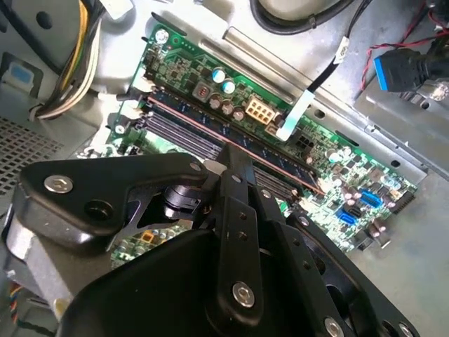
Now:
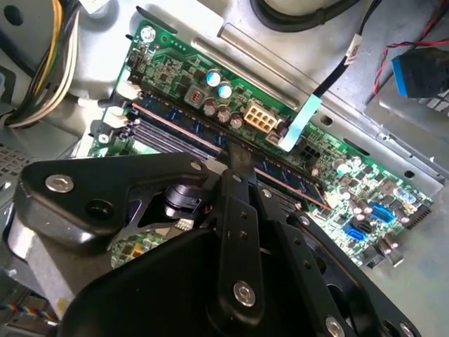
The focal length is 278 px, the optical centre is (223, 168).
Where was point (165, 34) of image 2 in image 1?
[176, 36]
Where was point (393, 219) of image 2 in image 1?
[381, 204]
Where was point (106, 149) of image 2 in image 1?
[121, 139]
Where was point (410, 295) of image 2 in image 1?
[395, 272]
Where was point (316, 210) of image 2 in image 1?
[310, 196]
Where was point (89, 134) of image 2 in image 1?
[106, 126]
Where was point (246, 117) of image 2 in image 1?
[247, 110]
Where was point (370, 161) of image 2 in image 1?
[359, 150]
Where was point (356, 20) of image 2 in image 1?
[344, 24]
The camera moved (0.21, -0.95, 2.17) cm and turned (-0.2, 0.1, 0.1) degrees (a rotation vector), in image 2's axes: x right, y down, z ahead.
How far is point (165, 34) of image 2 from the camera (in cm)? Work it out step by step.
Same point in image 1: (176, 36)
Lens distortion: small
Without the rotation = (176, 36) rotated by (0.2, -0.1, -0.1) degrees = (175, 35)
Parallax in x = 175 − 165 = 10 px
Pixels from centre = 175 − 223 = -48 px
Depth = (focal length × move right − pixels from centre × move ahead) / parallax = (278 × 0.21 − (-48) × 2.17) / 10 = (58.38 − (-104.16)) / 10 = 162.54 / 10 = 16.3 cm
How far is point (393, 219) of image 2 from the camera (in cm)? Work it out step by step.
Same point in image 1: (381, 204)
Lens distortion: small
Without the rotation = (381, 204) rotated by (0.2, -0.1, -0.1) degrees = (380, 203)
Parallax in y = 203 − 219 = -16 px
Pixels from centre = 203 − 168 = 35 px
Depth = (focal length × move down − pixels from centre × move ahead) / parallax = (278 × (-0.95) − 35 × 2.17) / (-16) = (-264.1 − 75.95) / (-16) = -340.05 / (-16) = 21.3 cm
